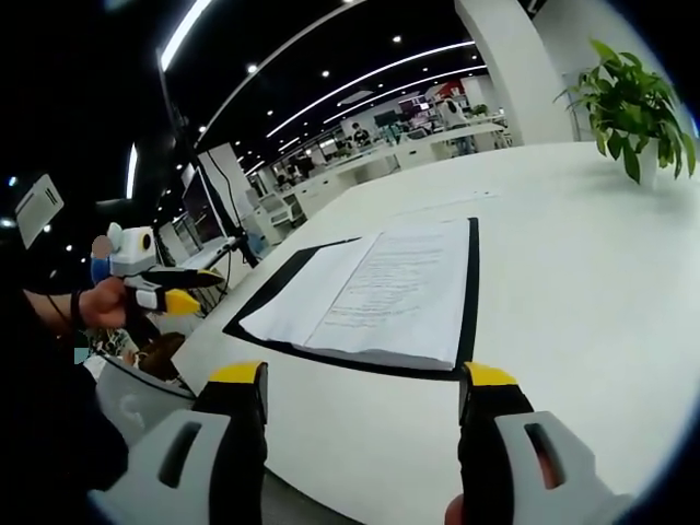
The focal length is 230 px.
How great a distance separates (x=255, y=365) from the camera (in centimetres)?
13.0

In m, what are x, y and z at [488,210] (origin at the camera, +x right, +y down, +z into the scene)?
(0.258, -0.114, 0.399)

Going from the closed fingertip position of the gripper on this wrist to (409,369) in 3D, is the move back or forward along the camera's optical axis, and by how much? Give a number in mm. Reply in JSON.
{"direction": "forward", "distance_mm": 81}

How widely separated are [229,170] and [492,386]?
522.7 centimetres

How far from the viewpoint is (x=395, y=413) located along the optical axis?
0.17 m

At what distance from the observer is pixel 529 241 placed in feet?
0.89

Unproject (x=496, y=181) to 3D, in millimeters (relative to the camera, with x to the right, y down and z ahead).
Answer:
(369, -234, 512)

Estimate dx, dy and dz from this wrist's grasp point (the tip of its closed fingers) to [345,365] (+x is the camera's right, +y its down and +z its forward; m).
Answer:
(-0.019, 0.048, 0.119)

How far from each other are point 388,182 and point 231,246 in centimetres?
69.8

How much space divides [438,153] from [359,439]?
2.81m

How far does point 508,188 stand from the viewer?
0.44 m

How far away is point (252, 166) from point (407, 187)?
5516 mm

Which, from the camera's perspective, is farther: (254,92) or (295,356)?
(254,92)

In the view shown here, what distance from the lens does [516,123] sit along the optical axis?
1743mm

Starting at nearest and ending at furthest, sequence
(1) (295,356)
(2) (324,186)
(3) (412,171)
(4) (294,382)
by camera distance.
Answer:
(4) (294,382) → (1) (295,356) → (3) (412,171) → (2) (324,186)

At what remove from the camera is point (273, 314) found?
1.292 ft

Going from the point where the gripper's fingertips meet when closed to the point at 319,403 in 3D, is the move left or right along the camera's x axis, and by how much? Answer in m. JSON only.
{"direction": "left", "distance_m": 0.044}

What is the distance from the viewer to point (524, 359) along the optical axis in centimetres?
15.4

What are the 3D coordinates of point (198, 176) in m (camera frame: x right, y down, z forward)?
(-0.470, -0.268, 0.522)

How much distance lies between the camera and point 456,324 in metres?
0.21

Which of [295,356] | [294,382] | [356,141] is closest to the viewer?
[294,382]

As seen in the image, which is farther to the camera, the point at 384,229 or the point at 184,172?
the point at 184,172

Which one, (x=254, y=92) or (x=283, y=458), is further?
(x=254, y=92)

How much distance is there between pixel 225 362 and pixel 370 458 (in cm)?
31.3

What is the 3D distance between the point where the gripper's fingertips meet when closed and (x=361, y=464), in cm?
10.0

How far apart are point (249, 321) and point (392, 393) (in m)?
0.33

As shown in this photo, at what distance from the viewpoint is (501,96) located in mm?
1788
